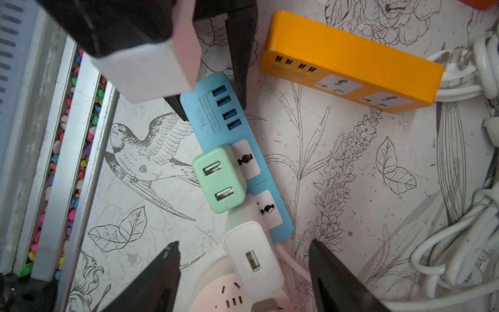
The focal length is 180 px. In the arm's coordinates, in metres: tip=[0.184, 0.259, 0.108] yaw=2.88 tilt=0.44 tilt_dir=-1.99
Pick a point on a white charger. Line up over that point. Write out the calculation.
White charger: at (253, 259)
Going straight down, the gripper lands at: (243, 237)
Offset right in the picture ≈ 0.007 m
Offset up in the picture ≈ -0.014 m
Picture right, in the arm's axes = (cos(yaw), sin(yaw)) = (cos(2.88), sin(2.88)) = (-0.966, 0.259)
Picture up, in the arm's axes = (-sin(yaw), cos(yaw)) = (-0.259, -0.966)
Move = offset right × picture right + offset up × picture up = 0.007 × (-0.966, 0.259) + (-0.014) × (-0.259, -0.966) = (-0.003, 0.015) m
New position = tip + move = (0.184, 0.259) + (-0.003, 0.015) = (0.181, 0.274) m
Distance to move = √((-0.003)² + 0.015²) = 0.015 m
Lined up to begin with (within 0.02 m)? 0.015 < 0.02, so yes
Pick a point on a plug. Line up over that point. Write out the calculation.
Plug: at (220, 179)
Going straight down, the gripper lands at: (243, 237)
Offset right in the picture ≈ -0.016 m
Offset up in the picture ≈ 0.032 m
Picture right, in the arm's axes = (cos(yaw), sin(yaw)) = (cos(2.88), sin(2.88)) = (-0.966, 0.259)
Picture up, in the arm's axes = (-sin(yaw), cos(yaw)) = (-0.259, -0.966)
Move = offset right × picture right + offset up × picture up = -0.016 × (-0.966, 0.259) + 0.032 × (-0.259, -0.966) = (0.007, -0.035) m
New position = tip + move = (0.184, 0.259) + (0.007, -0.035) = (0.191, 0.224) m
Distance to move = √(0.007² + (-0.035)²) = 0.036 m
Lined up to begin with (within 0.02 m)? 0.036 ≥ 0.02, so no
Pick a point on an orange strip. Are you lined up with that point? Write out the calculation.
Orange strip: at (345, 59)
Going straight down, the gripper lands at: (243, 237)
Offset right in the picture ≈ 0.086 m
Offset up in the picture ≈ 0.122 m
Picture right, in the arm's axes = (cos(yaw), sin(yaw)) = (cos(2.88), sin(2.88)) = (-0.966, 0.259)
Picture up, in the arm's axes = (-sin(yaw), cos(yaw)) = (-0.259, -0.966)
Move = offset right × picture right + offset up × picture up = 0.086 × (-0.966, 0.259) + 0.122 × (-0.259, -0.966) = (-0.115, -0.096) m
New position = tip + move = (0.184, 0.259) + (-0.115, -0.096) = (0.069, 0.163) m
Distance to move = √((-0.115)² + (-0.096)²) = 0.150 m
Lined up (within 0.02 m)? 0.150 ≥ 0.02, so no
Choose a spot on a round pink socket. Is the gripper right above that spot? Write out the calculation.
Round pink socket: at (215, 294)
Going straight down, the gripper lands at: (243, 237)
Offset right in the picture ≈ -0.022 m
Offset up in the picture ≈ -0.083 m
Picture right, in the arm's axes = (cos(yaw), sin(yaw)) = (cos(2.88), sin(2.88)) = (-0.966, 0.259)
Picture up, in the arm's axes = (-sin(yaw), cos(yaw)) = (-0.259, -0.966)
Move = offset right × picture right + offset up × picture up = -0.022 × (-0.966, 0.259) + (-0.083) × (-0.259, -0.966) = (0.043, 0.074) m
New position = tip + move = (0.184, 0.259) + (0.043, 0.074) = (0.227, 0.333) m
Distance to move = √(0.043² + 0.074²) = 0.086 m
Lined up (within 0.02 m)? 0.086 ≥ 0.02, so no
